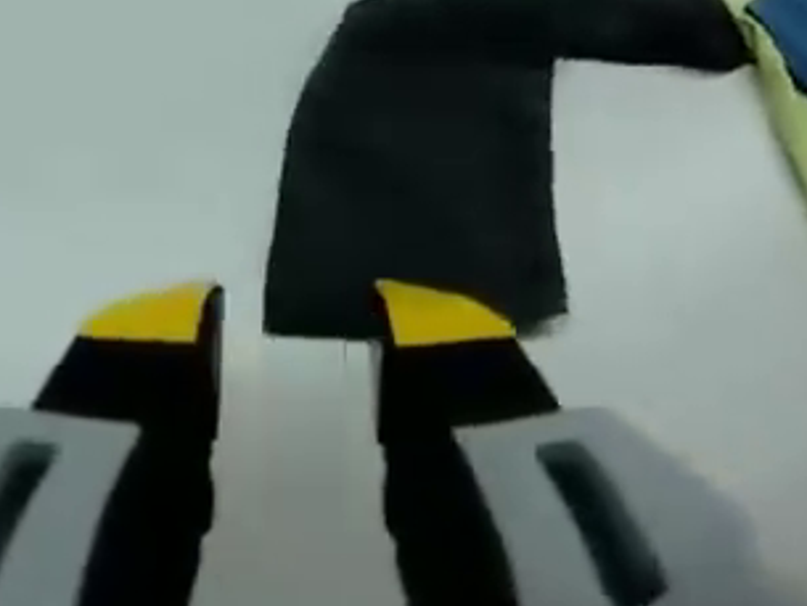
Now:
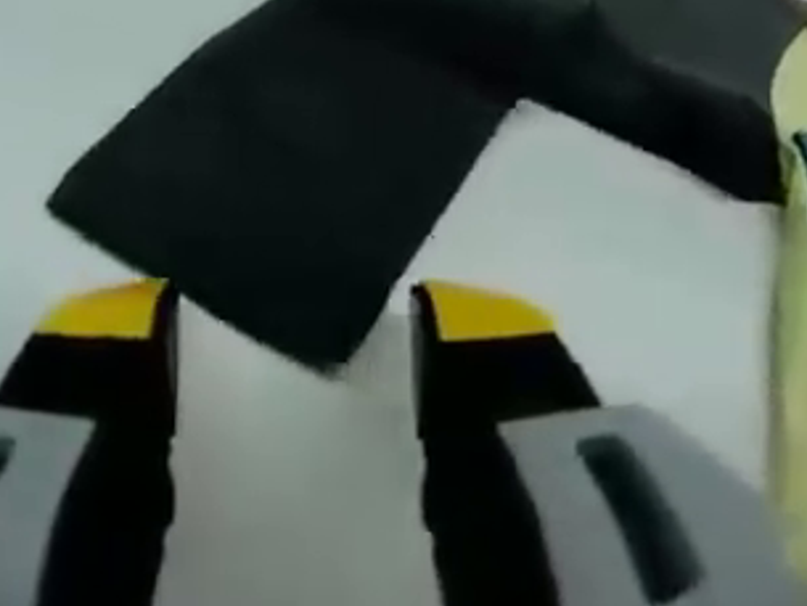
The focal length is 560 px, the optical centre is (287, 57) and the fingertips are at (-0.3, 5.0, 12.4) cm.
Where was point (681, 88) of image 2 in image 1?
[653, 4]
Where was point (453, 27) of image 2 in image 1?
[478, 21]
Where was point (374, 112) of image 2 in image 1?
[458, 122]
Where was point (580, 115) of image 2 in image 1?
[591, 55]
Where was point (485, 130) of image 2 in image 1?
[543, 100]
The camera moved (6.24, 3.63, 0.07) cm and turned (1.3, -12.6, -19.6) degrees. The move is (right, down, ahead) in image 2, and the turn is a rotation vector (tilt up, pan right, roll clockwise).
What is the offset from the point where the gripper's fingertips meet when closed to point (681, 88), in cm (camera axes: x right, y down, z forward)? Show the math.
In image 1: (653, 4)
Lens distortion: too large to triangulate
Estimated depth: about 18.5 cm
Right of the camera: about 15.9 cm
Down from the camera: about 1.3 cm
From the fingertips = (right, down, depth) - fingertips = (15.9, 1.3, 18.5) - (-0.3, 5.0, 12.4) = (16.2, -3.7, 6.1) cm
Between the fingers? no
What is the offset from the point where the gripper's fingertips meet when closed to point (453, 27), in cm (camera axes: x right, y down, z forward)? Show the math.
In image 1: (478, 21)
Lens distortion: small
With the camera's turn undone = (478, 21) rotated by (-1.3, 12.6, 19.6) degrees = (626, 126)
Shift in x = 626 - 453 = 173 px
Pixels from centre = 626 - 287 = 339 px
Depth = (focal length * move right - pixels from centre * move ahead) / shift = (560 * 6.24 - 339 * 0.07) / 173 = (3494.4 - 23.73) / 173 = 3470.67 / 173 = 20.1 cm
Right of the camera: about 6.2 cm
Down from the camera: about -1.1 cm
From the fingertips = (right, down, depth) - fingertips = (6.2, -1.1, 20.1) - (-0.3, 5.0, 12.4) = (6.5, -6.1, 7.7) cm
Between the fingers? no
